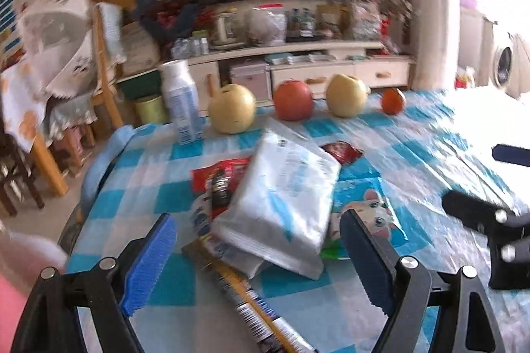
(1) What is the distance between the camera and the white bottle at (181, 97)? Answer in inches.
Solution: 13
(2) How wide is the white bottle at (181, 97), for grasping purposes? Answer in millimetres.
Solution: 53
